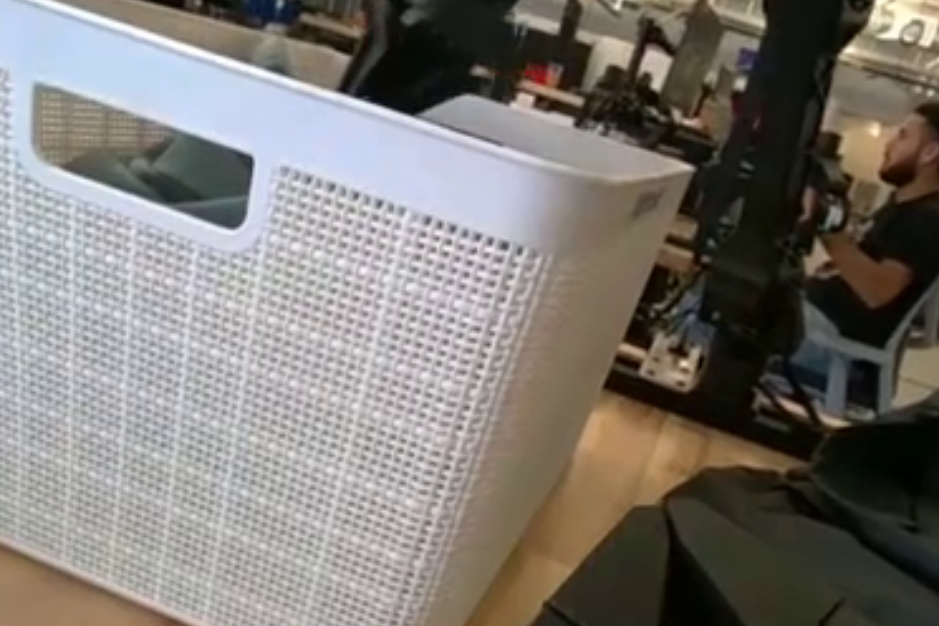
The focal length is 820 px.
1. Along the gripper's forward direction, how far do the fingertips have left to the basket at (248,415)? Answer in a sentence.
Counting only the direction the gripper points, the basket at (248,415) is ahead of the jaw tips by 14.8 centimeters.
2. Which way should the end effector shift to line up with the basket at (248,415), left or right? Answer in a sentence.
The lateral correction needed for the basket at (248,415) is to the left.
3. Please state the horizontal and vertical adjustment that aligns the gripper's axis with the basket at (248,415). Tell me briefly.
Move 11.8 centimeters left and 4.0 centimeters down.
